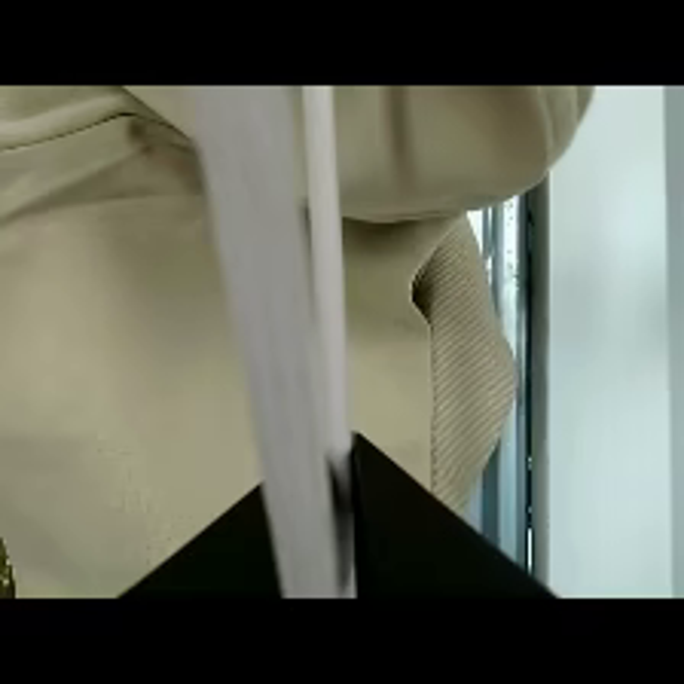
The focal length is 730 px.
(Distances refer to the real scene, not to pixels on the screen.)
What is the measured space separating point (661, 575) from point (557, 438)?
79 mm

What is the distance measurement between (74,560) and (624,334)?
0.249 m

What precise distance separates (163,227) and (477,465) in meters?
0.160

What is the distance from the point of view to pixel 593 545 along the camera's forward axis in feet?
1.059

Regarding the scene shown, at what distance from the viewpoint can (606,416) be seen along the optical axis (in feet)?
1.067

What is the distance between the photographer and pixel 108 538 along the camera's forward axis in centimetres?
27.3

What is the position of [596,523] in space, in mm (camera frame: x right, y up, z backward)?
(122, -75, -323)

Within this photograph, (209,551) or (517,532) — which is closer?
(209,551)

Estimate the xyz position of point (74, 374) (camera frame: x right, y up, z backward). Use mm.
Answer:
(-90, -7, -271)

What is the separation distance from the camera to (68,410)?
271 mm

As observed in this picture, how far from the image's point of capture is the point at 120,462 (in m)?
0.275

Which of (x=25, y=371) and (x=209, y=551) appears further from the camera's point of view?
(x=25, y=371)

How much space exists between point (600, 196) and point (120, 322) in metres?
0.215

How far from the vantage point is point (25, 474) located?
0.881ft

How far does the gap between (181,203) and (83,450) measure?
0.331 feet

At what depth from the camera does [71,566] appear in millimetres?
272

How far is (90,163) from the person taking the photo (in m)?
0.270

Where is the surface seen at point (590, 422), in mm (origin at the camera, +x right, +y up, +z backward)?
(120, -30, -324)

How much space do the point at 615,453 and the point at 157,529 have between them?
200 mm

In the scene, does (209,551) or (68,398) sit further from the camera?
(68,398)

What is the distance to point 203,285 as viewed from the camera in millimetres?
285
